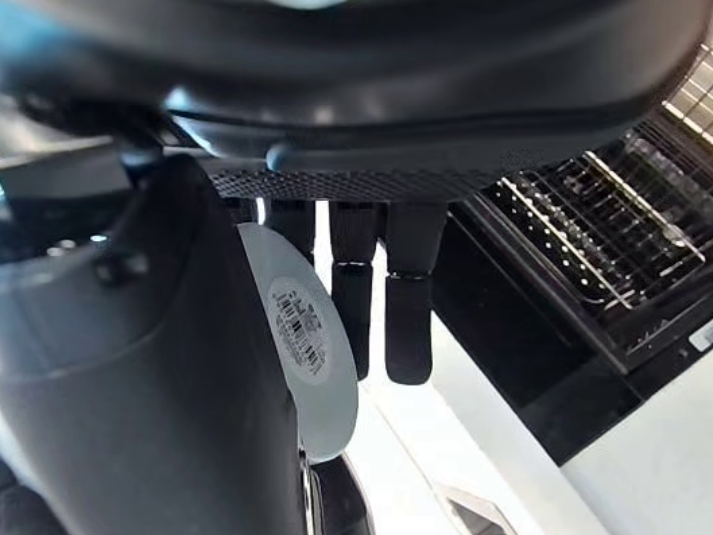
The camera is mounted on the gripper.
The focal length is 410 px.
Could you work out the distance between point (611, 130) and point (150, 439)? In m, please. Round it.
It comes to 0.08 metres.
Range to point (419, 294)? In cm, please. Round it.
Roughly 15 centimetres from the viewpoint.
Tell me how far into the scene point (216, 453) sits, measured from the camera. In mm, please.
I'd say 62 millimetres.
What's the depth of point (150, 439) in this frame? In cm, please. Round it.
It's 5 centimetres away.
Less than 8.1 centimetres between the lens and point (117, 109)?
Yes.
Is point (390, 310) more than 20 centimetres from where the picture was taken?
No.
